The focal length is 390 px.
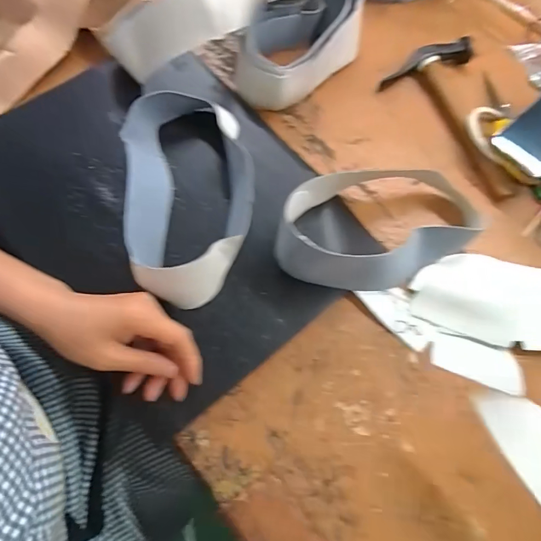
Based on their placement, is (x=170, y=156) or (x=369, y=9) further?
(x=369, y=9)

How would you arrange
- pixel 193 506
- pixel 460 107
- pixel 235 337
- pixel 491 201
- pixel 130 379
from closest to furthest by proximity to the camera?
pixel 130 379
pixel 235 337
pixel 491 201
pixel 460 107
pixel 193 506

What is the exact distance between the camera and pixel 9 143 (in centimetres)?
44.8

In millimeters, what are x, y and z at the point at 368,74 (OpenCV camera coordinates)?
(136, -273, 548)

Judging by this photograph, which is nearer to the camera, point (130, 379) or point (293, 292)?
point (130, 379)

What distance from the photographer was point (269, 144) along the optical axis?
1.561 ft

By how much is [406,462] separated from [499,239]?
0.288 m

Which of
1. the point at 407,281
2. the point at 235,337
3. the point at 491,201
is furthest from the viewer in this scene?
the point at 491,201

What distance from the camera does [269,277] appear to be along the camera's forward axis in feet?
1.376

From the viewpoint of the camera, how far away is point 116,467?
434mm

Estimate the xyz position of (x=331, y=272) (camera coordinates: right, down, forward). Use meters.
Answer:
(0.061, 0.002, 0.394)

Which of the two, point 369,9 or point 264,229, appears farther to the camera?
point 369,9

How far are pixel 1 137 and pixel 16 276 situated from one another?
0.211 m

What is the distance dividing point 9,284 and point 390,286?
14.42 inches

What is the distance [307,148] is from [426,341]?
273 millimetres

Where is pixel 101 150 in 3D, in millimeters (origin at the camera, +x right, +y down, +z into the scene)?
(-192, -137, 449)

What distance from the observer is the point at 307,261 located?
388 millimetres

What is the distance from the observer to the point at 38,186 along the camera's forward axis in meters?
0.431

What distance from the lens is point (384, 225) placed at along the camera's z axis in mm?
477

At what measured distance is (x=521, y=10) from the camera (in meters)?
0.649

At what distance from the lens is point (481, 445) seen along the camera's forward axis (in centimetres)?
39.9

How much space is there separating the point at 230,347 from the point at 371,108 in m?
0.374

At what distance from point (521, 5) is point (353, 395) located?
28.33 inches
